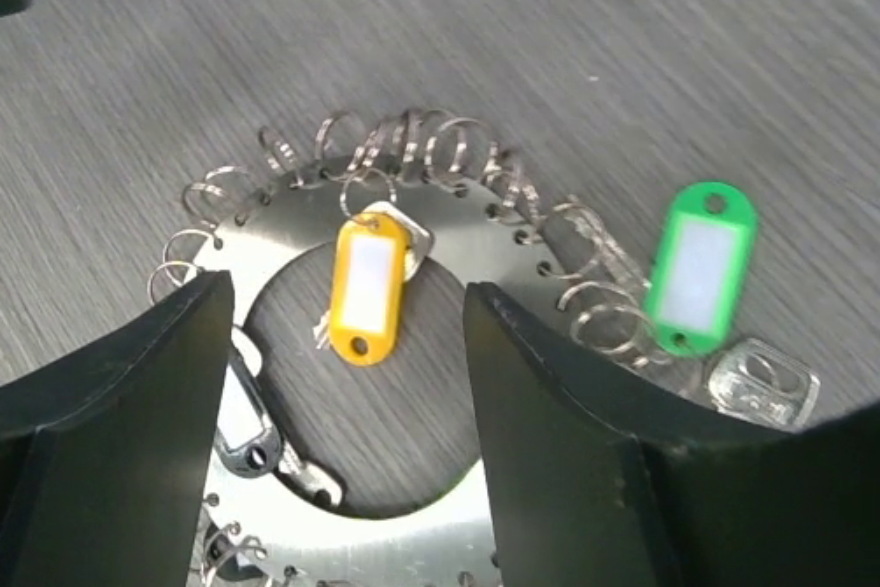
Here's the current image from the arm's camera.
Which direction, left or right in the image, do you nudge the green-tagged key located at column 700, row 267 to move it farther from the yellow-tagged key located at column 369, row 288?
Right
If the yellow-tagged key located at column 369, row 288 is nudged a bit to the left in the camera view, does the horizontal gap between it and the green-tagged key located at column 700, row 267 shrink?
No
